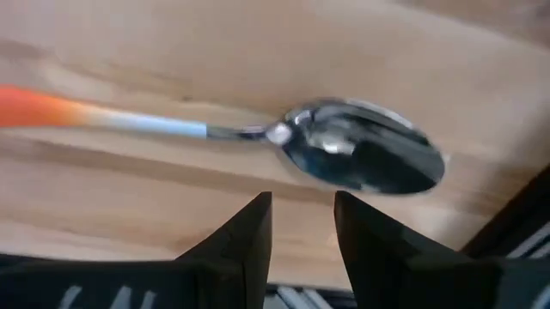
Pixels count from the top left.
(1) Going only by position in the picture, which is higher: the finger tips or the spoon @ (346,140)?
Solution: the spoon @ (346,140)
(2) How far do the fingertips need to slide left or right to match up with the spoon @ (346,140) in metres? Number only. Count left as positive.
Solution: -0.017
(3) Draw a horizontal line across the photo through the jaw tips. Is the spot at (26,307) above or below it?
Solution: below
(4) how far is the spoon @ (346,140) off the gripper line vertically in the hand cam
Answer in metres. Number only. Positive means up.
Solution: 0.020
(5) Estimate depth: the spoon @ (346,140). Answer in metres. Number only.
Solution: 0.117
